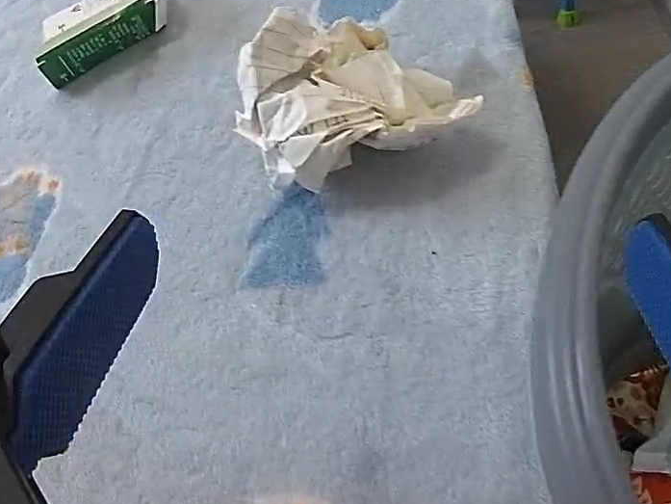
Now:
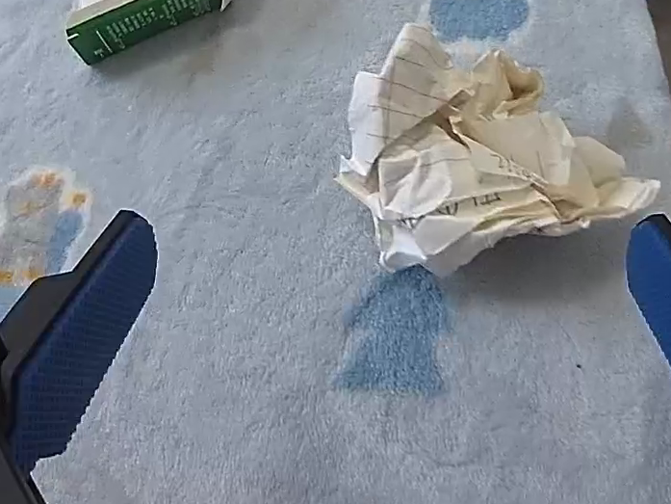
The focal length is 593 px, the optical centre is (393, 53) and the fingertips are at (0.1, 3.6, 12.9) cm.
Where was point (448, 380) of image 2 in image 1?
[326, 271]
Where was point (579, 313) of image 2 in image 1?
[432, 212]
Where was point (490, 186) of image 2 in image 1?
[337, 110]
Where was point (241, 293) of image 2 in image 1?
[173, 230]
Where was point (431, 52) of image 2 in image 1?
[296, 25]
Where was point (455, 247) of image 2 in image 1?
[313, 158]
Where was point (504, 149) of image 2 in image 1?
[350, 85]
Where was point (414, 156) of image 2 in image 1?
[281, 97]
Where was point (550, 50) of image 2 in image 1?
[414, 22]
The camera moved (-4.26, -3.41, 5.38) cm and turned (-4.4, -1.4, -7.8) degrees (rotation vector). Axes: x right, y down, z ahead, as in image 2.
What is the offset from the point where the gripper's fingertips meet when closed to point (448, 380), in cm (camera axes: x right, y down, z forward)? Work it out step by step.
Match in image 1: (326, 271)
Lens distortion: too large to triangulate
Depth ≈ 14.8 cm
Right of the camera ≈ 1.5 cm
Down from the camera ≈ 9.2 cm
Offset = (right, down, depth) − fingertips = (1.5, 9.2, 14.8) − (0.1, 3.6, 12.9) = (1.4, 5.6, 1.9) cm
Between the fingers? no
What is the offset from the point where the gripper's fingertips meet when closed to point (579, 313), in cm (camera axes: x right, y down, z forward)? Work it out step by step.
Match in image 1: (432, 212)
Lens distortion: too large to triangulate
Depth ≈ 15.8 cm
Right of the camera ≈ 5.5 cm
Down from the camera ≈ 7.7 cm
Offset = (right, down, depth) − fingertips = (5.5, 7.7, 15.8) − (0.1, 3.6, 12.9) = (5.4, 4.1, 2.9) cm
Between the fingers? no
